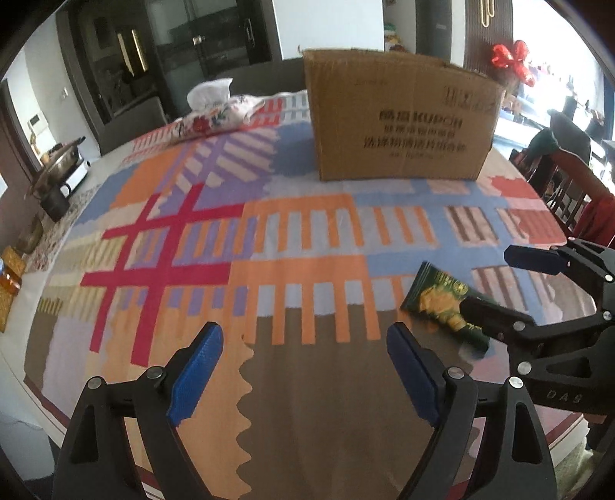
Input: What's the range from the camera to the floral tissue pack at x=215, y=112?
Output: 15.0 inches
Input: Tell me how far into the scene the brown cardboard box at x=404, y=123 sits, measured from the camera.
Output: 7.9 inches
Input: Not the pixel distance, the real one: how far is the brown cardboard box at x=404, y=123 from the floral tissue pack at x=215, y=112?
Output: 14.6 inches
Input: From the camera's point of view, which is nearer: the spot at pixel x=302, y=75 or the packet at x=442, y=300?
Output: the packet at x=442, y=300
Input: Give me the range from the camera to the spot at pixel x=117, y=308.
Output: 8.0 inches
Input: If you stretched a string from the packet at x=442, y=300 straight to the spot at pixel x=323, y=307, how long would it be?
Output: 3.8 inches
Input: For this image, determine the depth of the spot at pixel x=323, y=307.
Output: 7.2 inches
